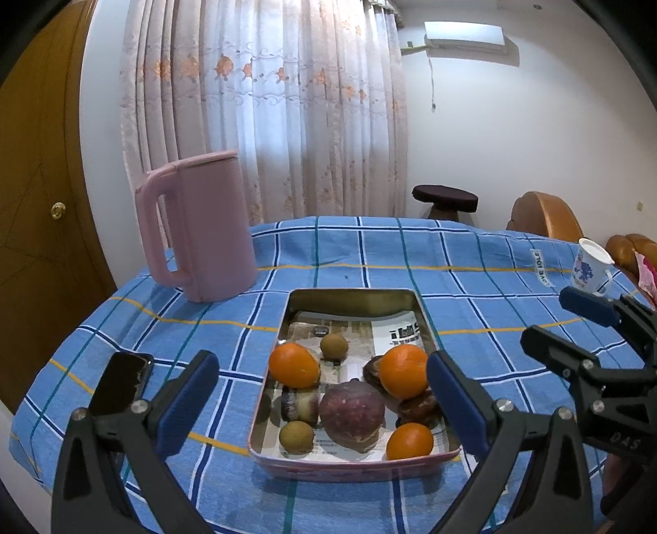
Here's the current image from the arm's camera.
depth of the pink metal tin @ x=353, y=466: 12.3 cm
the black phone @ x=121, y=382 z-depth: 20.3 cm
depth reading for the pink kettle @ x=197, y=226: 30.4 cm
